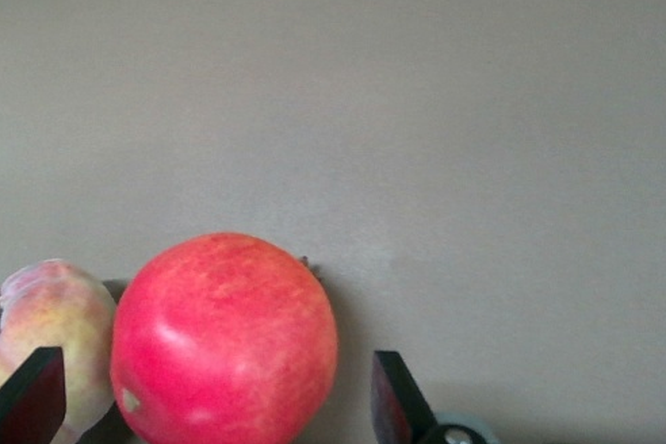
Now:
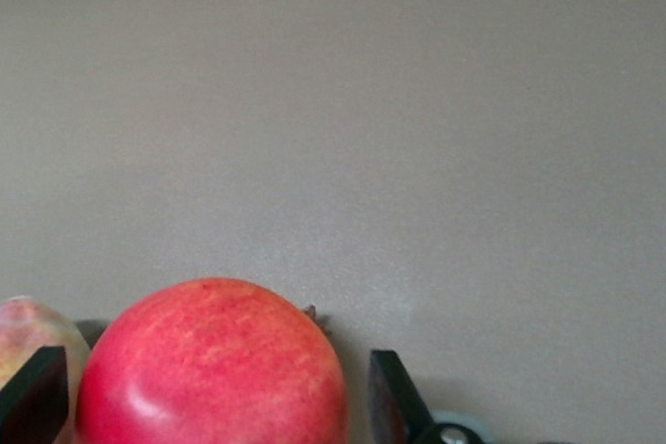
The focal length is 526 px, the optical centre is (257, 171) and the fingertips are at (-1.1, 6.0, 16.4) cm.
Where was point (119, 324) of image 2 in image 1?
[145, 271]
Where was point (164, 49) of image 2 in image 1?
[163, 37]
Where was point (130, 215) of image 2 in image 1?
[142, 187]
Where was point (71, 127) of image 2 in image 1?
[82, 111]
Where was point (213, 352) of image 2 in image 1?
[223, 288]
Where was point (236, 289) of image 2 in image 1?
[240, 240]
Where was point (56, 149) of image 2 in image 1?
[69, 131]
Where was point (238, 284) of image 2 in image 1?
[242, 237]
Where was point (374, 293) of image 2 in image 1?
[357, 244]
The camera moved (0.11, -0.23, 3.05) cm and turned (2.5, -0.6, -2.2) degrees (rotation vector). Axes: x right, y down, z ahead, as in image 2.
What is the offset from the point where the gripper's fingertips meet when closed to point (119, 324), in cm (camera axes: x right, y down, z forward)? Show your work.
Match in image 1: (145, 271)
Lens distortion: small
Without the rotation = (145, 271) rotated by (-2.5, 0.6, 2.2) degrees = (146, 290)
Disparity in y = 290 − 324 = -34 px
Pixels from centre = 290 − 171 = 119 px
Depth = (focal length × move down − pixels from centre × move ahead) ÷ disparity = (526 × (-0.23) − 119 × 3.05) ÷ (-34) = (-120.98 − 362.95) ÷ (-34) = -483.93 ÷ (-34) = 14.2 cm
Right of the camera = (x − centre x) × depth ÷ focal length = (119 − 257) × 14.2 ÷ 526 = -3.7 cm
Down from the camera = (y − centre y) × depth ÷ focal length = (324 − 171) × 14.2 ÷ 526 = 4.1 cm
From the fingertips = (right, down, depth) − fingertips = (-3.7, 4.1, 14.2) − (-1.1, 6.0, 16.4) = (-2.6, -1.9, -2.2) cm
Would the fingertips close on that exact spot? no
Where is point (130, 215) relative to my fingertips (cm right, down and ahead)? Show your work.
Match in image 1: (142, 187)
Lens distortion: small
Without the rotation = (142, 187) rotated by (-2.5, 0.6, 2.2) degrees = (147, 206)
Disparity in x = 147 − 130 = 17 px
Pixels from centre = 147 − 257 = -110 px
Depth = (focal length × move right − pixels from centre × move ahead) ÷ disparity = (526 × 0.11 − (-110) × 3.05) ÷ 17 = (57.86 − (-335.5)) ÷ 17 = 393.36 ÷ 17 = 23.1 cm
Right of the camera = (x − centre x) × depth ÷ focal length = (130 − 257) × 23.1 ÷ 526 = -5.6 cm
Down from the camera = (y − centre y) × depth ÷ focal length = (215 − 171) × 23.1 ÷ 526 = 1.9 cm
From the fingertips = (right, down, depth) − fingertips = (-5.6, 1.9, 23.1) − (-1.1, 6.0, 16.4) = (-4.5, -4.1, 6.7) cm
Would the fingertips close on that exact spot? no
